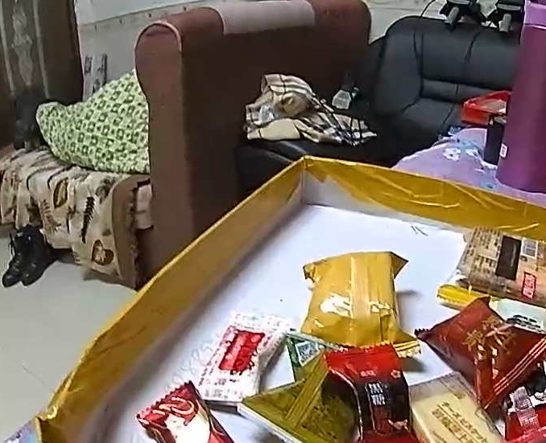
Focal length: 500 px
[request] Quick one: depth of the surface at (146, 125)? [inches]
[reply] Looks like 67.0 in.
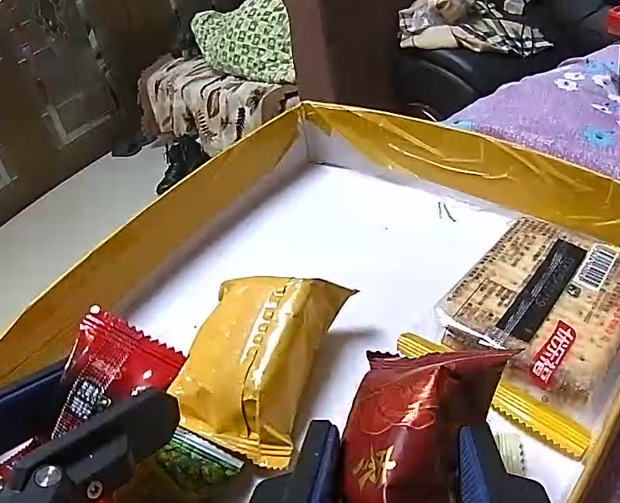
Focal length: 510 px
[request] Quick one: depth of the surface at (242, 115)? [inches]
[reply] Looks like 67.5 in.
